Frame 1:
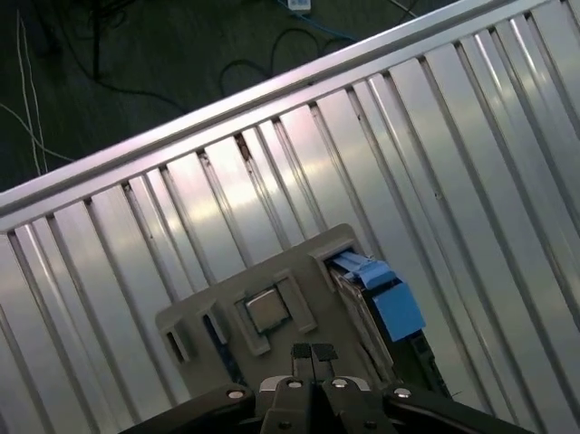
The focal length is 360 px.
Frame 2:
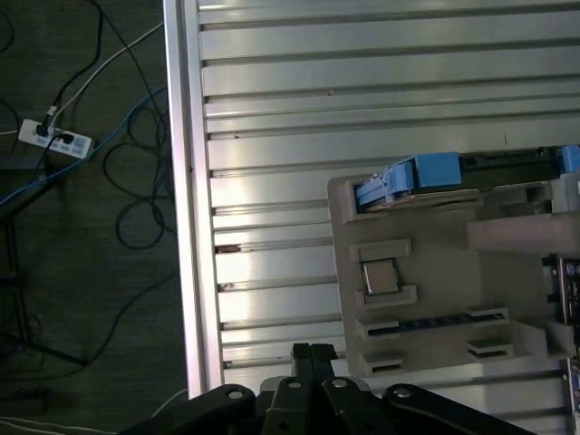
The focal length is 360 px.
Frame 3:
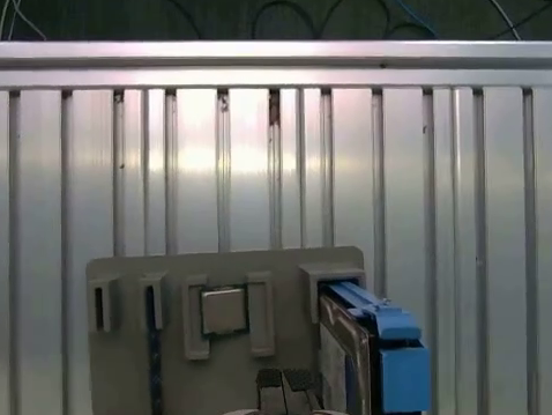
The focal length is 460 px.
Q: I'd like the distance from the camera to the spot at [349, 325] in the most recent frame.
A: about 22.6 cm
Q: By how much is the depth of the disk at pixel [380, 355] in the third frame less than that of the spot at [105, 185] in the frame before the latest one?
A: 101.7 cm
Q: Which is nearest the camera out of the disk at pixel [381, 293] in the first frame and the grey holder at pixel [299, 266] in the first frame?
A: the disk
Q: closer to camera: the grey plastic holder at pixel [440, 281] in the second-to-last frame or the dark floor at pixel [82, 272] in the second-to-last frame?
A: the grey plastic holder
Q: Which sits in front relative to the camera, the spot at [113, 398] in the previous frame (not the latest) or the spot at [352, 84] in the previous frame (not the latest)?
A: the spot at [352, 84] in the previous frame (not the latest)
